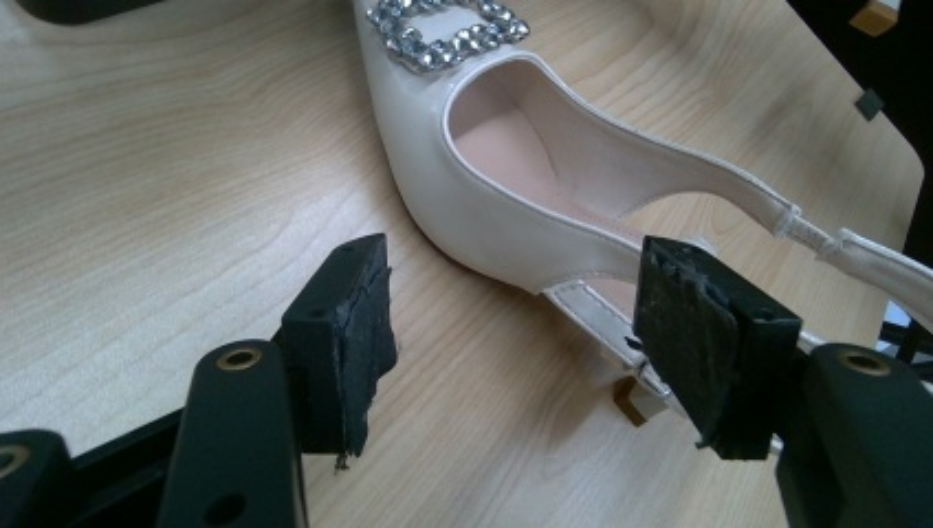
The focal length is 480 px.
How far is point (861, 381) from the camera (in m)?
0.06
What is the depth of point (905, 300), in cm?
12.5
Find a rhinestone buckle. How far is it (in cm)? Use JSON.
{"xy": [425, 58], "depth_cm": 16.6}
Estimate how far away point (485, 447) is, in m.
0.17
